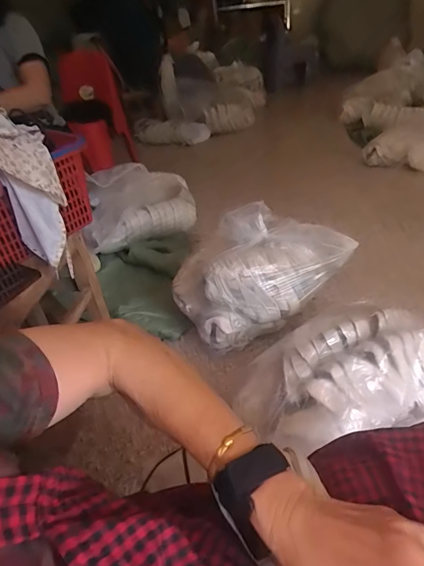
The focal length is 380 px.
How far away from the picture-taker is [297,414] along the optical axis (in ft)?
2.413

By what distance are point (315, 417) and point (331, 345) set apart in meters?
0.146

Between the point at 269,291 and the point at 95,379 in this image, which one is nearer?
the point at 95,379

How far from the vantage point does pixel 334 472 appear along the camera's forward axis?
34.9cm

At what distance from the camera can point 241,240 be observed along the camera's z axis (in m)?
0.984

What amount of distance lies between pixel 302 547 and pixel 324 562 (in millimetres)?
15

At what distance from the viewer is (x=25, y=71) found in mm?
1266

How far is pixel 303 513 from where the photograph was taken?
0.260m

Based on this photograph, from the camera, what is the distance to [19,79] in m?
1.273

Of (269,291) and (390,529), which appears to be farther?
(269,291)

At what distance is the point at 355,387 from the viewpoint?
69.6 centimetres

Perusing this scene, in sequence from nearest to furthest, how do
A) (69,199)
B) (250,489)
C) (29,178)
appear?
1. (250,489)
2. (29,178)
3. (69,199)

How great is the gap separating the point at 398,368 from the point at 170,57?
2.184 m

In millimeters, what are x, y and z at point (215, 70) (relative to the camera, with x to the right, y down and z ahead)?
(25, -1446, 2551)

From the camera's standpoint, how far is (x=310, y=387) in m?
0.716

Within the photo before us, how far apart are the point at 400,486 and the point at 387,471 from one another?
0.045 ft

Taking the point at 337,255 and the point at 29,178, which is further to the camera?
the point at 337,255

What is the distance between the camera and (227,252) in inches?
37.92

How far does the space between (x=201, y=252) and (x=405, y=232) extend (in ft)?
3.048

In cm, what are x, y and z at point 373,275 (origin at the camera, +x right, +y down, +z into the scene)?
(53.6, -2.4, 124.5)

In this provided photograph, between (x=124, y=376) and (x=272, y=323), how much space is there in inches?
27.59

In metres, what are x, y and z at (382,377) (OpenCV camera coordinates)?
(0.317, 0.177, 0.700)

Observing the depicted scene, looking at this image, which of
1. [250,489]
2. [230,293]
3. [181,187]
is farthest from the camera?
[181,187]
